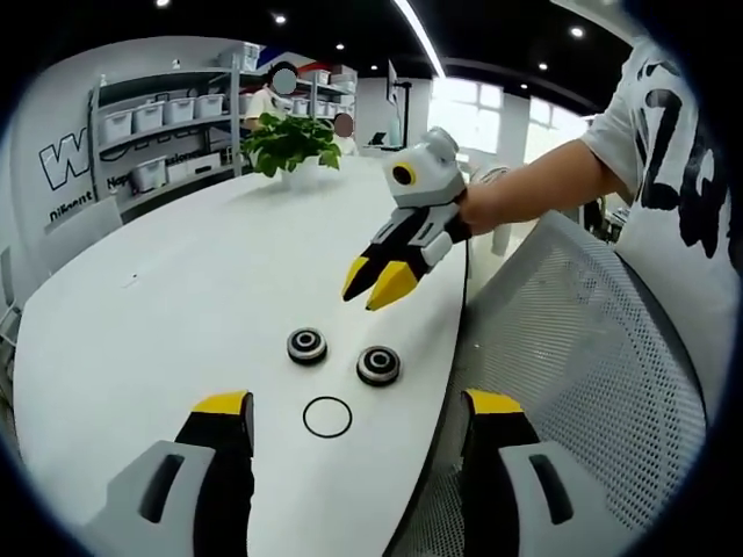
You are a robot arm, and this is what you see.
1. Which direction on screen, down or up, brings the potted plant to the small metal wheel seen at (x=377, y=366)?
down
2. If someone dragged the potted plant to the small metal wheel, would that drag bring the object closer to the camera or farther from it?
closer
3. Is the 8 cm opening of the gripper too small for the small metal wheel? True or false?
False
